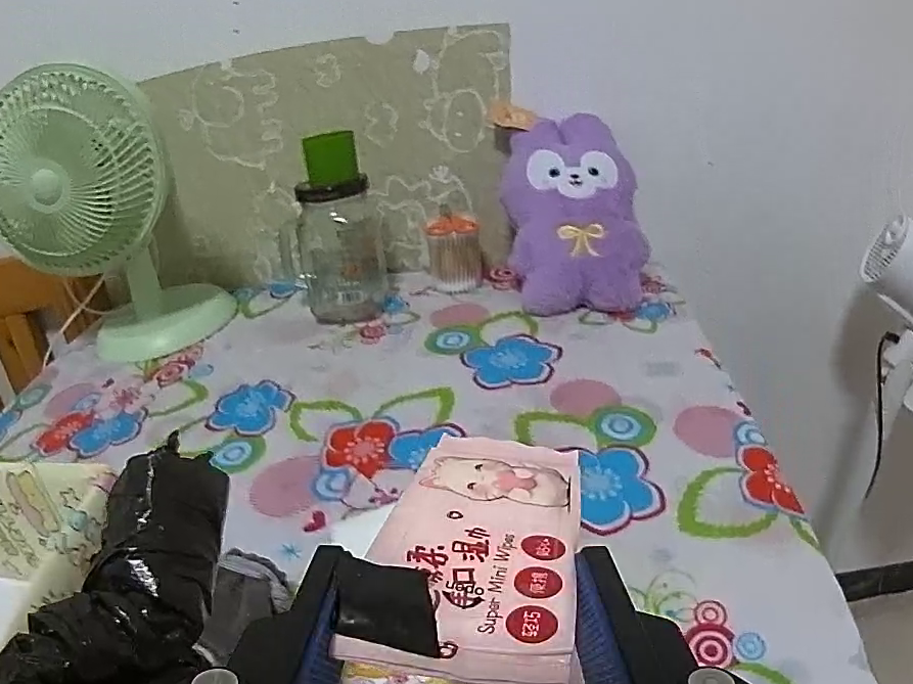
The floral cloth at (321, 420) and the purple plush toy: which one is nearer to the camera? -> The floral cloth.
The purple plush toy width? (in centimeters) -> Roughly 12.0cm.
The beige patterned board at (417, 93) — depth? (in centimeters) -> Roughly 62.7cm.
